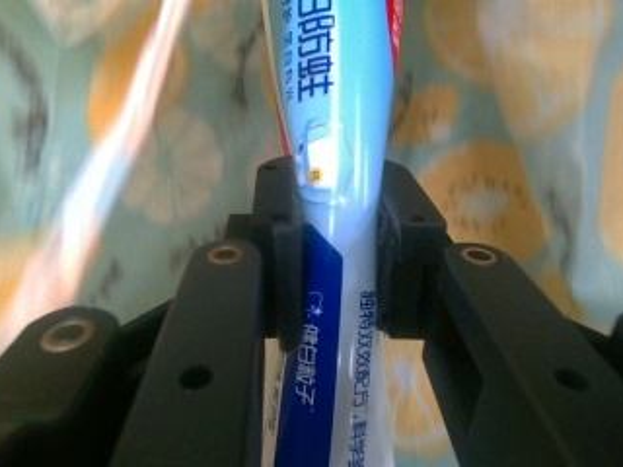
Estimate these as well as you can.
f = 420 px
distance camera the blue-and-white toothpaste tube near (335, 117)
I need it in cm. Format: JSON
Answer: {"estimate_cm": 9.3}
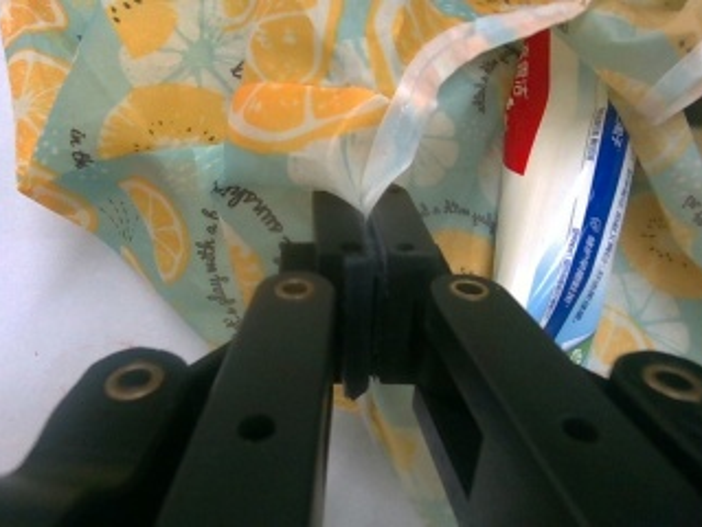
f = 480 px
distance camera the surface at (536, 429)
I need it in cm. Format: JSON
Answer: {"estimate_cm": 5.5}
